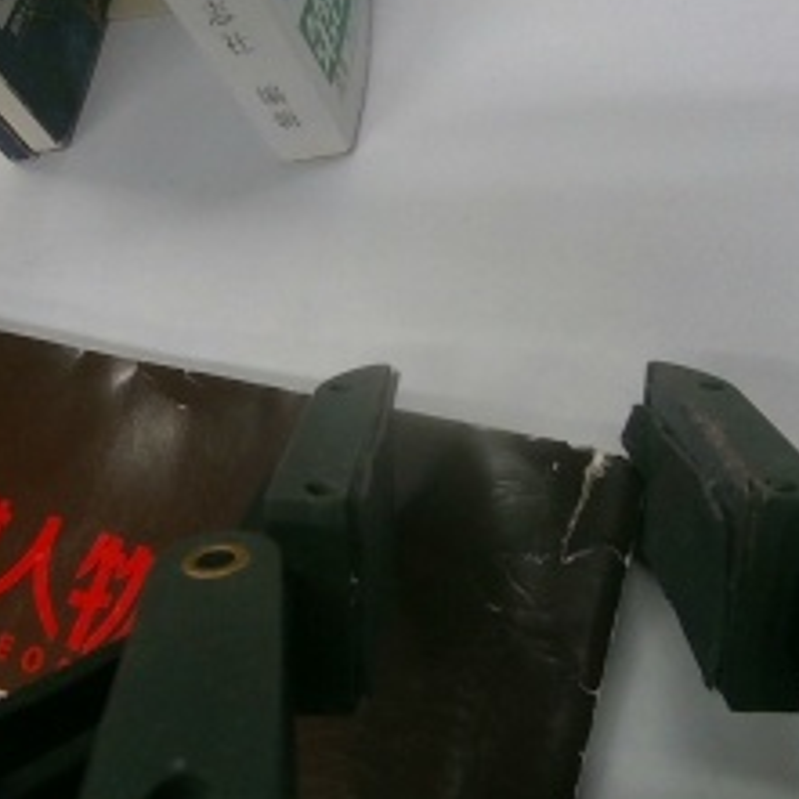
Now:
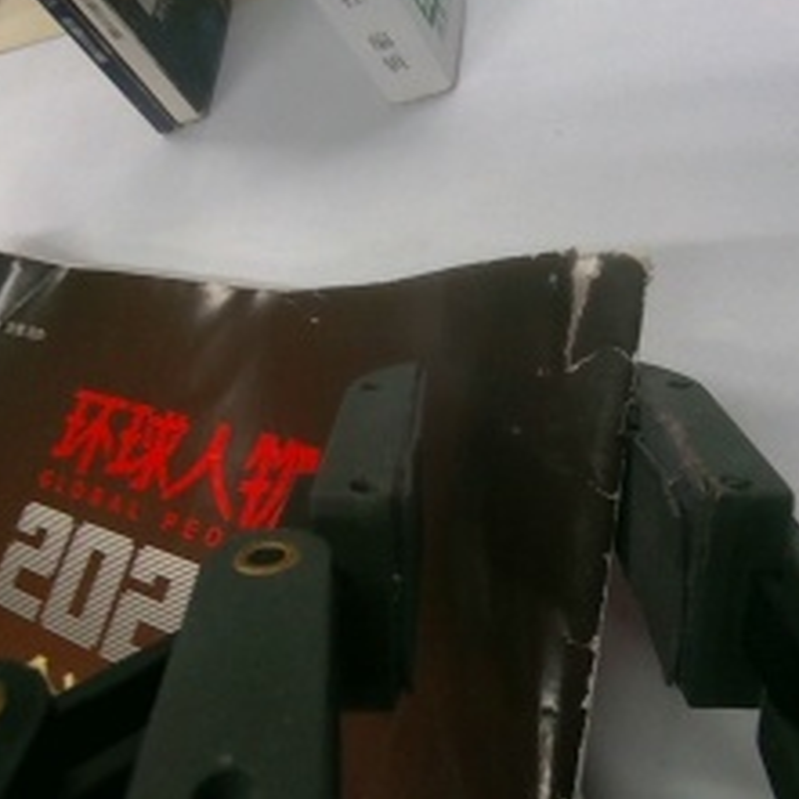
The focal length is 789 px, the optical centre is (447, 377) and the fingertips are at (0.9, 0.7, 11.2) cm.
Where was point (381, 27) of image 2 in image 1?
[272, 79]
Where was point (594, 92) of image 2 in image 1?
[509, 173]
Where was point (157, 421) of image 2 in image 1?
out of view
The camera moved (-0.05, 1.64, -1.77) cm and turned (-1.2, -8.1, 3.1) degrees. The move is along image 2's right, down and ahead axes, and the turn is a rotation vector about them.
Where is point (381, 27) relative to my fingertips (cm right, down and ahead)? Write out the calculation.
In image 1: (272, 79)
Lens distortion: small
With the camera's turn undone = (272, 79) rotated by (1.2, 8.1, -3.1) degrees = (369, 74)
Shift in y = 74 - 27 = 47 px
Pixels from centre = 74 - 377 = -303 px
Depth = (focal length · move down - pixels from centre · move ahead) / shift = (789 · 1.64 - (-303) · (-1.77)) / 47 = (1293.96 - 536.31) / 47 = 757.65 / 47 = 16.1 cm
Right of the camera = (x - centre x) · depth / focal length = (381 - 447) · 16.1 / 789 = -1.3 cm
Down from the camera = (y - centre y) · depth / focal length = (27 - 377) · 16.1 / 789 = -7.1 cm
Offset = (right, down, depth) - fingertips = (-1.3, -7.1, 16.1) - (0.9, 0.7, 11.2) = (-2.2, -7.8, 4.9) cm
Would the fingertips close on that exact spot? no
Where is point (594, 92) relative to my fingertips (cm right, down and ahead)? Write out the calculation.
In image 1: (509, 173)
Lens distortion: small
With the camera's turn undone = (509, 173) rotated by (1.2, 8.1, -3.1) degrees = (612, 145)
Shift in y = 145 - 92 = 53 px
Pixels from centre = 145 - 377 = -232 px
Depth = (focal length · move down - pixels from centre · move ahead) / shift = (789 · 1.64 - (-232) · (-1.77)) / 53 = (1293.96 - 410.64) / 53 = 883.32 / 53 = 16.7 cm
Right of the camera = (x - centre x) · depth / focal length = (594 - 447) · 16.7 / 789 = 3.1 cm
Down from the camera = (y - centre y) · depth / focal length = (92 - 377) · 16.7 / 789 = -6.0 cm
Offset = (right, down, depth) - fingertips = (3.1, -6.0, 16.7) - (0.9, 0.7, 11.2) = (2.2, -6.7, 5.5) cm
Would the fingertips close on that exact spot? no
